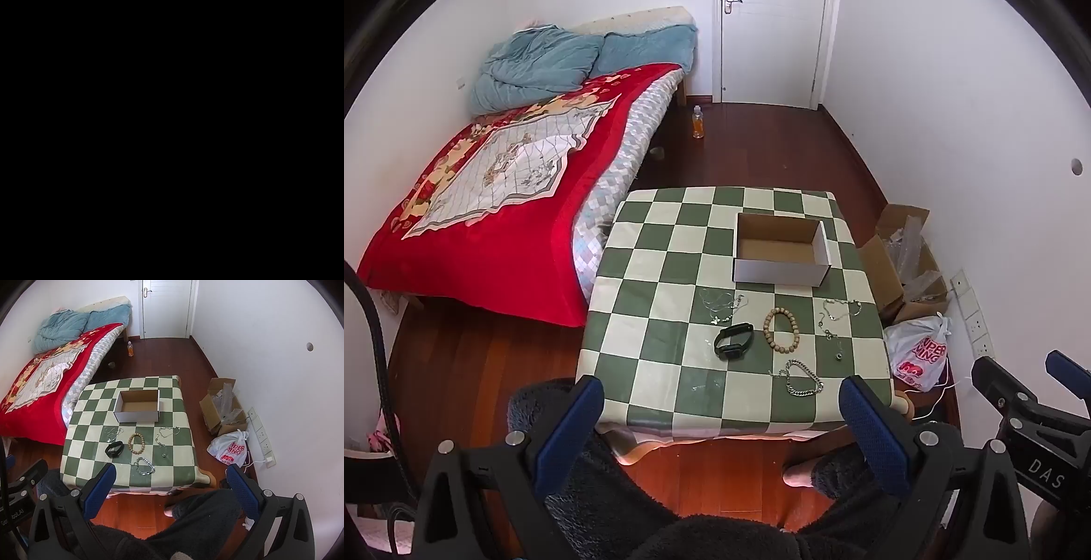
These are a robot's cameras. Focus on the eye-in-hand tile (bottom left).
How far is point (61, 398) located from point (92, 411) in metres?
0.252

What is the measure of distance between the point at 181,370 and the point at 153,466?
136.8cm

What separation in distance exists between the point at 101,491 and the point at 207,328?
198.3 centimetres

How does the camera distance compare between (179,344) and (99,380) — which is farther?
(179,344)

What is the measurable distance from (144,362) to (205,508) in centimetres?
172.8

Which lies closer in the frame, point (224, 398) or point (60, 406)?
point (60, 406)

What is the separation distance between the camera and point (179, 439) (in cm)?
51.7

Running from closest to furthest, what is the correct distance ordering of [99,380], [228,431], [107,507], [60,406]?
[60,406]
[107,507]
[228,431]
[99,380]

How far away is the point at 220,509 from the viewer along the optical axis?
32.1 cm

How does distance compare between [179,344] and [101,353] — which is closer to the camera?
[101,353]

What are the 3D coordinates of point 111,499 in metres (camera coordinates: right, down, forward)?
(-0.399, 0.488, 0.727)

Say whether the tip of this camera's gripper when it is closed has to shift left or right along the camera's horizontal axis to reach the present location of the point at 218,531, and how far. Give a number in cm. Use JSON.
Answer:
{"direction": "right", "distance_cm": 13.0}

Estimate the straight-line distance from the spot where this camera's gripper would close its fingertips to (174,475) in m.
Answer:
0.337

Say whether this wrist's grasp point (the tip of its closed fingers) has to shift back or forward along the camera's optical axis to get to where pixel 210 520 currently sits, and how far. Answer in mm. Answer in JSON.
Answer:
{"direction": "forward", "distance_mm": 170}

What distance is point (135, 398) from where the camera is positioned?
58.6cm

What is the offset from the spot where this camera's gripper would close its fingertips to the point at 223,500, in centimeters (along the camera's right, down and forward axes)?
(16.6, 19.7, 22.2)

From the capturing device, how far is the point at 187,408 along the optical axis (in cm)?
119.0

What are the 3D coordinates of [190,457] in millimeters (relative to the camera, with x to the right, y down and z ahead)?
(70, 116, 478)

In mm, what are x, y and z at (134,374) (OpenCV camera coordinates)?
(-430, -601, 1428)

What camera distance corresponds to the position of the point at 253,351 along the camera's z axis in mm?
708

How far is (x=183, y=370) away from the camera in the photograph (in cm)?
152.0

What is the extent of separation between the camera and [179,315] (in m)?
1.745

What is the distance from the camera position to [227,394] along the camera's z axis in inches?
40.08

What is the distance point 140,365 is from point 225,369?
102.9 cm

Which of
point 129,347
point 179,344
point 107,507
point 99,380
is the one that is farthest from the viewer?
point 179,344

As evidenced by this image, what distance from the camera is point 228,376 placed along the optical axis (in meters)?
1.145

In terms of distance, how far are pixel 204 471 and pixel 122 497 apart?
23.08 inches
